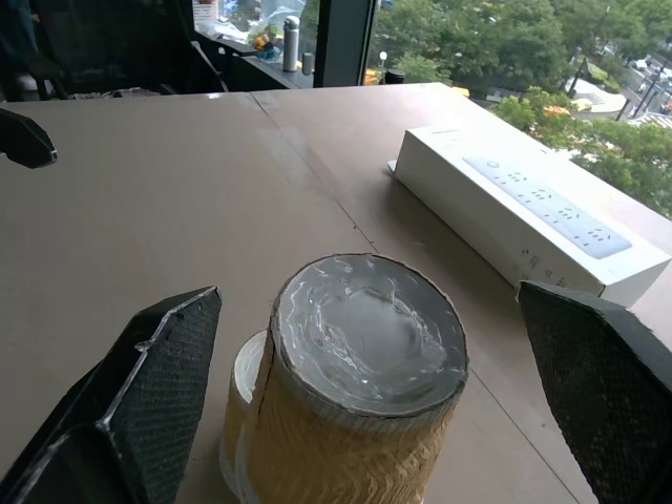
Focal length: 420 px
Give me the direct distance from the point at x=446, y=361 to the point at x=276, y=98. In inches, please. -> 25.8 in
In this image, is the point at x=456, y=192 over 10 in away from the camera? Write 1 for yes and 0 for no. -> 1
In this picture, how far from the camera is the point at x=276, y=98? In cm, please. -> 68.9 cm
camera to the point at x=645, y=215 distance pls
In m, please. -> 0.516 m
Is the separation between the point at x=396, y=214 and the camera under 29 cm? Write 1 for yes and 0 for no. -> 0
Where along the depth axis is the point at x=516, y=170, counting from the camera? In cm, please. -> 41.8 cm
